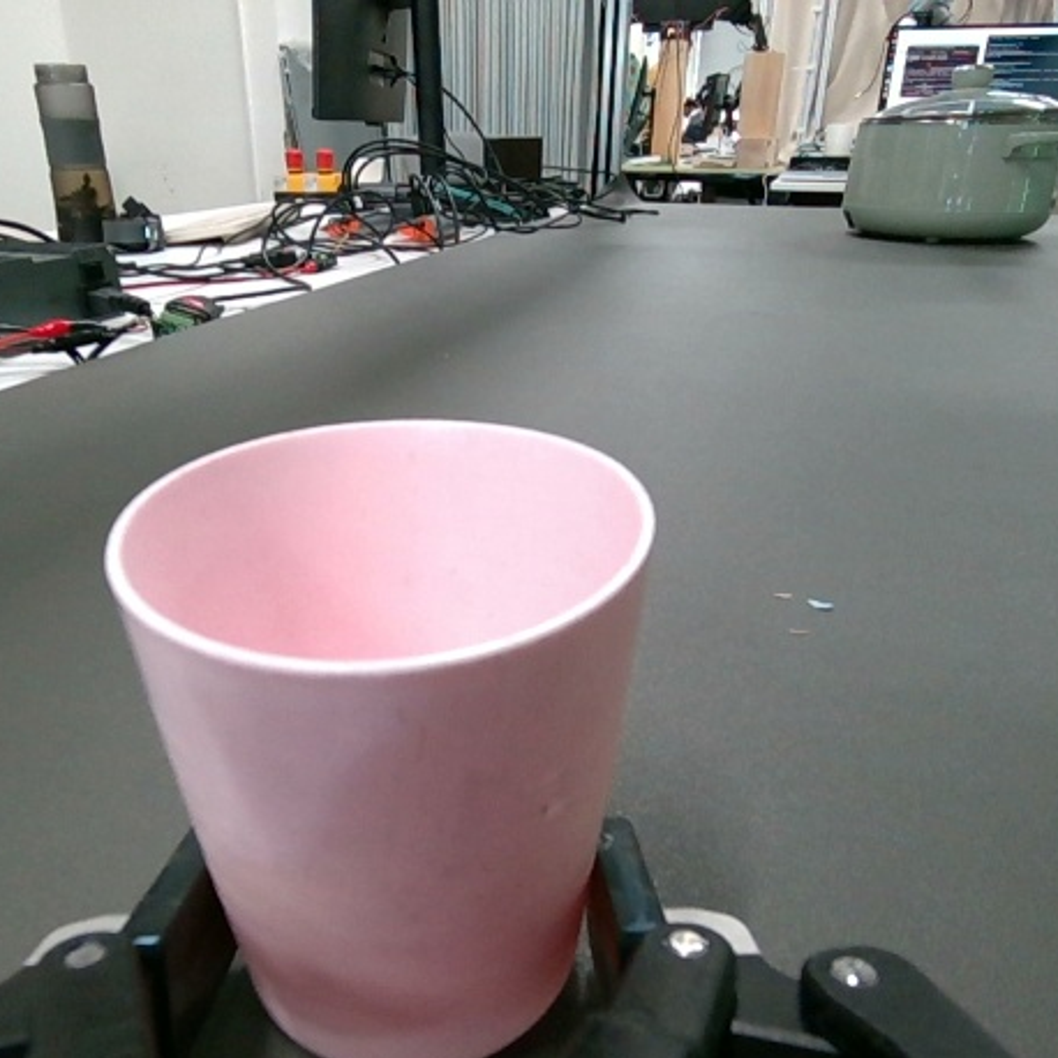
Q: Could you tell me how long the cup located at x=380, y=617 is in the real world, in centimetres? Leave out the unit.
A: 9.8
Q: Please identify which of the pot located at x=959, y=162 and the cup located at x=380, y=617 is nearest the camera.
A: cup
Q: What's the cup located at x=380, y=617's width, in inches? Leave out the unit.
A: 2.3
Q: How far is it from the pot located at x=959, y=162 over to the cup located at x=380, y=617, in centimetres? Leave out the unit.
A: 115.8
